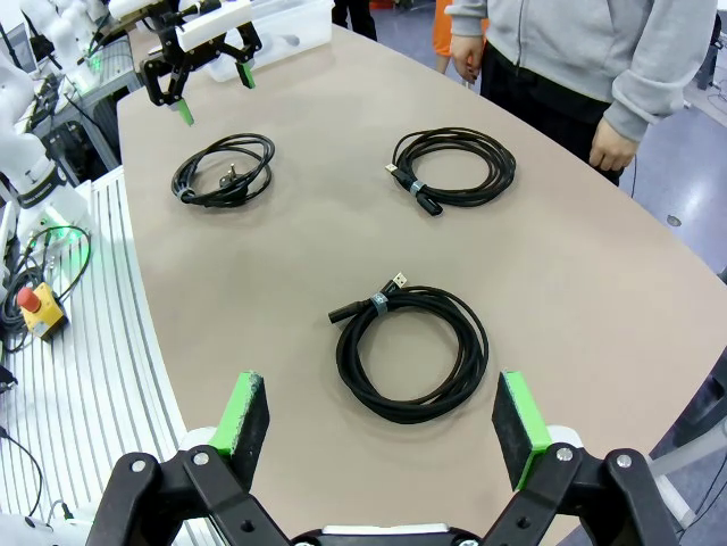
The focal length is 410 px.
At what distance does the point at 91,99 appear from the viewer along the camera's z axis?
1467 mm

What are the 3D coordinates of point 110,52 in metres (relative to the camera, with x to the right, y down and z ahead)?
(-1.535, -1.395, 1.816)

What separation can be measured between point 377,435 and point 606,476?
265 mm

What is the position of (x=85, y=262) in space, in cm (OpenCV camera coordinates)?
(-59.3, -5.0, 71.9)

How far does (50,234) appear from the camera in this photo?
2.392ft

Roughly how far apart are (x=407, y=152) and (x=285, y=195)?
173 mm

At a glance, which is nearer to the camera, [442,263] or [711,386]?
[442,263]

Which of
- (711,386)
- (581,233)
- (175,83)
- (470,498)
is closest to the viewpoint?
(470,498)

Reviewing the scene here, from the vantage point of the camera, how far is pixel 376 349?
383 mm

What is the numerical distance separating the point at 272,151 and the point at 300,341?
29.4 centimetres

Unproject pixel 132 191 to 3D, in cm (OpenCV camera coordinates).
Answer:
(-39.1, -15.7, 59.2)

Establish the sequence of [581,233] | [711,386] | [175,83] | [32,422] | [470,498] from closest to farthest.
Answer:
[470,498], [175,83], [581,233], [32,422], [711,386]

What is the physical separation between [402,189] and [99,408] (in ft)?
1.855

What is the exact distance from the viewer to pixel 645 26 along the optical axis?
1.439ft

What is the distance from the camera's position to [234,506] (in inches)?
3.09

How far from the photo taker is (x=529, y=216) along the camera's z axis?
461 millimetres

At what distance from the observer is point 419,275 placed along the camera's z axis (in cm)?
42.8

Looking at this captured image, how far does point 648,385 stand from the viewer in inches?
12.73

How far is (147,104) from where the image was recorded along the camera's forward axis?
79.6cm

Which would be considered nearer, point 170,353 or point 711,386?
point 170,353

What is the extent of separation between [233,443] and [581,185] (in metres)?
0.529

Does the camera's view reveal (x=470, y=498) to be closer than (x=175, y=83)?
Yes

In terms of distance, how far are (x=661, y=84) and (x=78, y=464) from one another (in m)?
1.083
